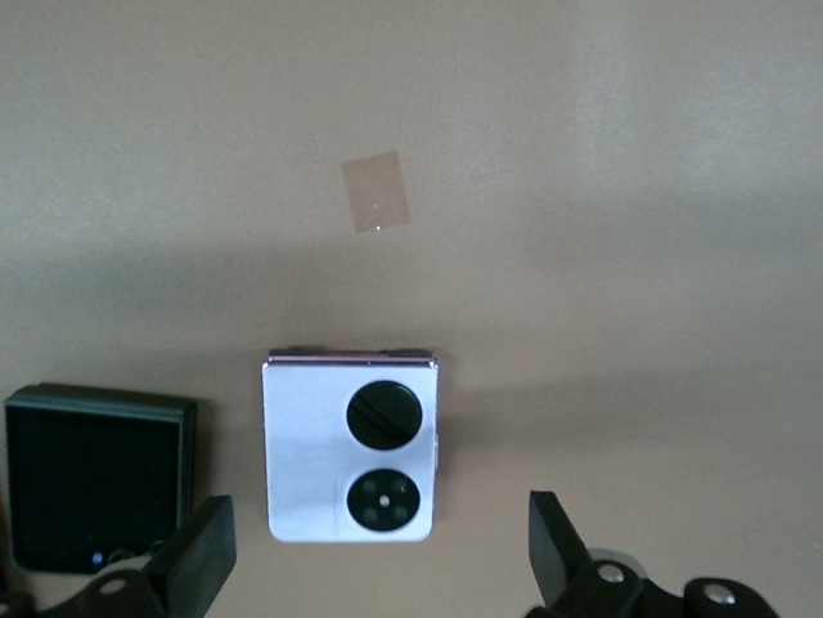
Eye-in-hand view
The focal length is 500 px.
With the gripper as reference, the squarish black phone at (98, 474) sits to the left.
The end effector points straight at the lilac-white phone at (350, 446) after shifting 0.7 in left and 0.0 in up.
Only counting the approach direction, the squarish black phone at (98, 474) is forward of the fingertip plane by 1.9 in.
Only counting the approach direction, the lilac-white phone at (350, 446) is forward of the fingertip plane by 2.0 in.
